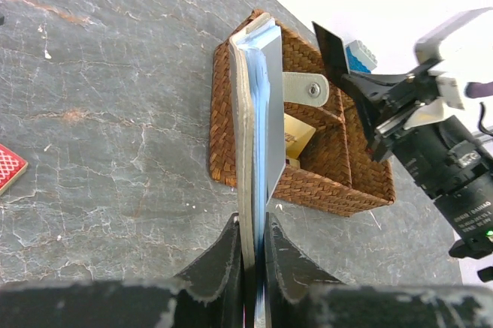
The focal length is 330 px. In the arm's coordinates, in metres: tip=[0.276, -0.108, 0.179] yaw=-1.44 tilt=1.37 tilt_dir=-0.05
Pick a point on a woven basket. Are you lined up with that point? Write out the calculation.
Woven basket: pixel (330, 187)
Going straight down, the gripper lands at: (123, 268)
Offset right in the image ≈ 0.195 m
Offset up in the image ≈ 0.101 m
Image right, in the arm's axes = (cos(yaw), sin(yaw)) = (cos(-1.44), sin(-1.44)) = (0.130, -0.991)
Image up, in the arm's axes = (-sin(yaw), cos(yaw)) = (0.991, 0.130)
Move = offset right × image right + offset up × image up = 0.195 × (0.130, -0.991) + 0.101 × (0.991, 0.130) = (0.125, -0.180) m
Goal = tip + move = (0.276, -0.108) + (0.125, -0.180) = (0.401, -0.288) m
Length of the move = √(0.125² + (-0.180)²) = 0.219 m
Lined up (within 0.02 m)? 0.219 ≥ 0.02, so no
